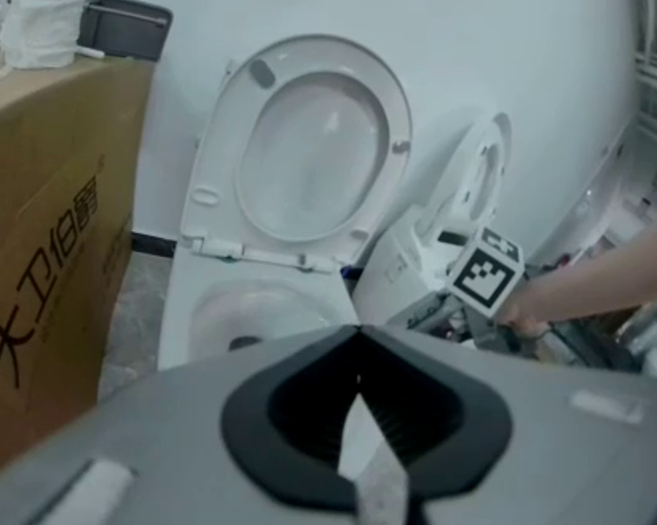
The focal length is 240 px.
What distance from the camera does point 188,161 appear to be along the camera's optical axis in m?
0.593

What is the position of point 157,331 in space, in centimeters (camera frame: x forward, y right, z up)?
(67.1, -52.1, -22.6)

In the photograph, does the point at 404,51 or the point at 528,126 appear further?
the point at 528,126

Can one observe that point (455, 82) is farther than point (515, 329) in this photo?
Yes

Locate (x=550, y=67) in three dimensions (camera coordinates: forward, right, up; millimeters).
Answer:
(594, 1028, 849)

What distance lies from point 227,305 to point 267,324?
0.389 feet

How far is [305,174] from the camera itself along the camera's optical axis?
1.293 ft

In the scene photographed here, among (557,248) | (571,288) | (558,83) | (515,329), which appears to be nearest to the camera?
(571,288)

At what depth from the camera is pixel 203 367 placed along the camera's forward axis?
3.08 inches

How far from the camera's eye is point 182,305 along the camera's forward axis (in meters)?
0.358

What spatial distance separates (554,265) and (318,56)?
15.790 feet

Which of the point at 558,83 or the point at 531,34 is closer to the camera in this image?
the point at 531,34

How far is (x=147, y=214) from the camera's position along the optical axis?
2.218 ft

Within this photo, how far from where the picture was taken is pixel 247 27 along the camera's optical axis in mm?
380

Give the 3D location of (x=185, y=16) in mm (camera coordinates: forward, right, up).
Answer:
(322, -342, 518)

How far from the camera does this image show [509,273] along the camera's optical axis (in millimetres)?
219

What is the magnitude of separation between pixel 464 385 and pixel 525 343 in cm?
29.3

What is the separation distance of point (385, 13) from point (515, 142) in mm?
929

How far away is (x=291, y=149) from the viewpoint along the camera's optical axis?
0.355 meters

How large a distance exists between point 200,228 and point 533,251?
9.804 ft

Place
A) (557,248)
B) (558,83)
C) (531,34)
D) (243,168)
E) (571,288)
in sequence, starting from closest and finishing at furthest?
(571,288) < (243,168) < (531,34) < (558,83) < (557,248)

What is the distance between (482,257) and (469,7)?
32.62 inches

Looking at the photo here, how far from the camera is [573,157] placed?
3.817ft
